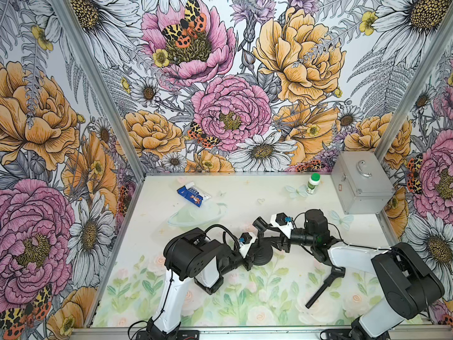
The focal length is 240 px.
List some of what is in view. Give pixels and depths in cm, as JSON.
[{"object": "white green-capped pill bottle", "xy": [314, 180], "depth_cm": 109.6}, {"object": "blue gauze bandage packet", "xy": [197, 197], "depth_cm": 109.7}]
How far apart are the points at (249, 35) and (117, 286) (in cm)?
99.6
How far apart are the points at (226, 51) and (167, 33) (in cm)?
19.9
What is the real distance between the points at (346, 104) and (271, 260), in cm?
70.4
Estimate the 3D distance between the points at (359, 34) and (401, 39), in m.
0.147
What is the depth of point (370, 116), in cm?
103.3
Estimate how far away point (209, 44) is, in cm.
81.7
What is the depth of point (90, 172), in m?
0.868
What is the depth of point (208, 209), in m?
1.103
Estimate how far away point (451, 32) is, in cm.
76.6
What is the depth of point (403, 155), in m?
1.014
